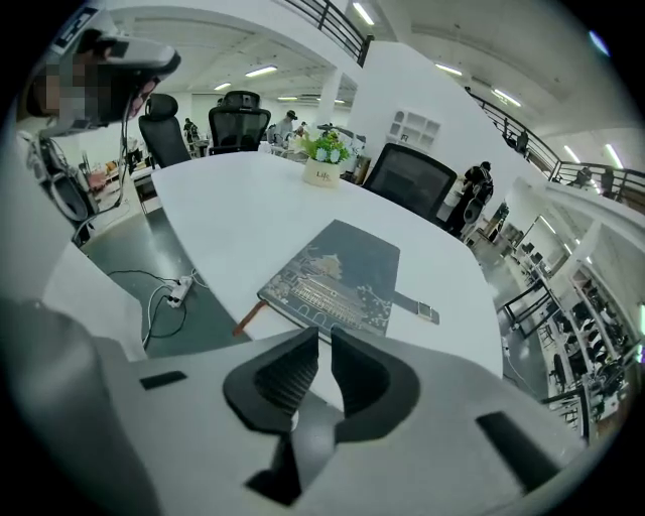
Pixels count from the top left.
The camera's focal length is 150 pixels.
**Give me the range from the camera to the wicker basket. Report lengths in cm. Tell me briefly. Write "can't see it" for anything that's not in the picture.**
can't see it

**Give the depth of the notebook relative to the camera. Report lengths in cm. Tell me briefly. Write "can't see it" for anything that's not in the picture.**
20.6cm or so.

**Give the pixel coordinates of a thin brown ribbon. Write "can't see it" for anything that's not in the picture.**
<247, 319>

